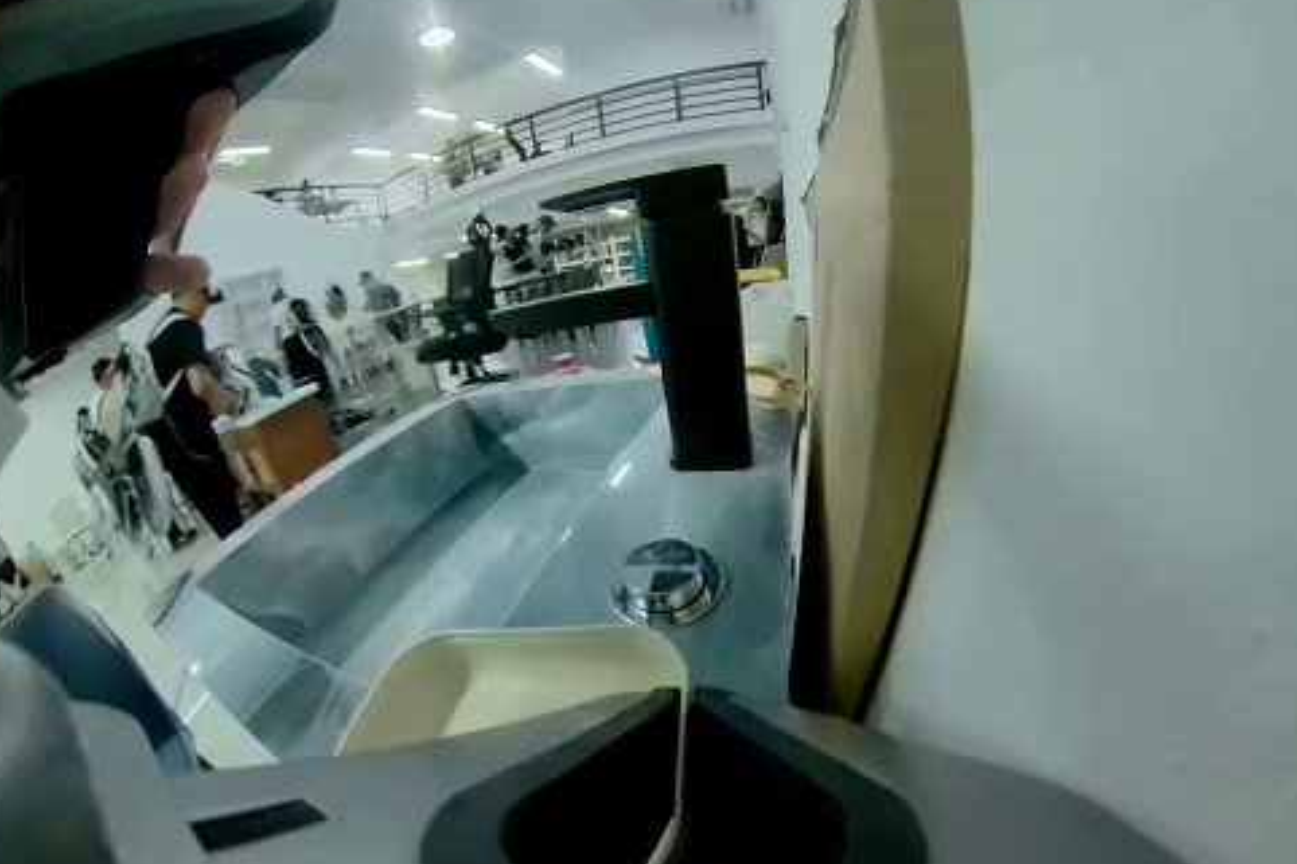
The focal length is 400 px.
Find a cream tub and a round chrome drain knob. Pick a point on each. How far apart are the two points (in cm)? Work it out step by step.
Cream tub: at (499, 693), depth ≈ 15.6 cm
Round chrome drain knob: at (668, 582), depth ≈ 17.1 cm
Gap in the image plane ≈ 8.9 cm
Depth gap = 17.1 - 15.6 = 1.5 cm
Straight-line distance = √(gap in the image plane² + depth gap²) = √(8.9² + 1.5²) = 9.0 cm
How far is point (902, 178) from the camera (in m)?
0.07
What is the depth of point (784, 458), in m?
0.27
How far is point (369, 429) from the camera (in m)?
2.46
